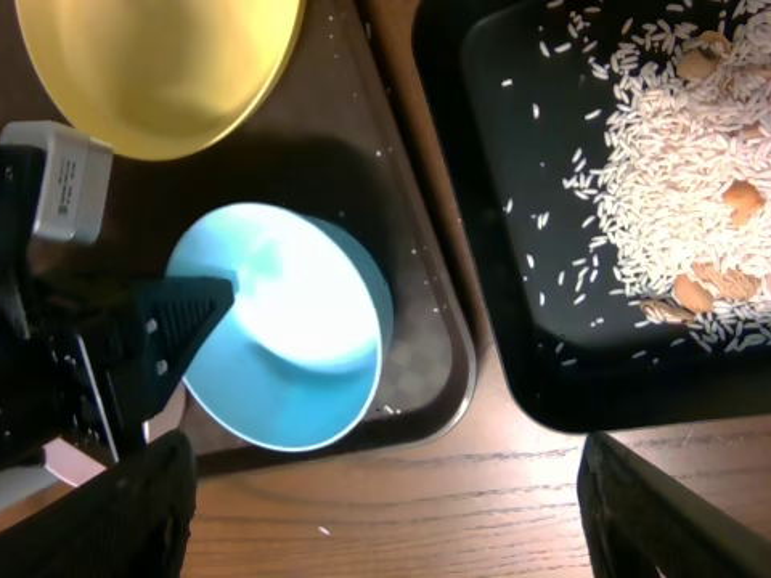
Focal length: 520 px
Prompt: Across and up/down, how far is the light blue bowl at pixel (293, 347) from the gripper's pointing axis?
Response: 4.9 cm to the left, 7.7 cm down

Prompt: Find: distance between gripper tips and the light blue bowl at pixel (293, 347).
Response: 19.5 cm

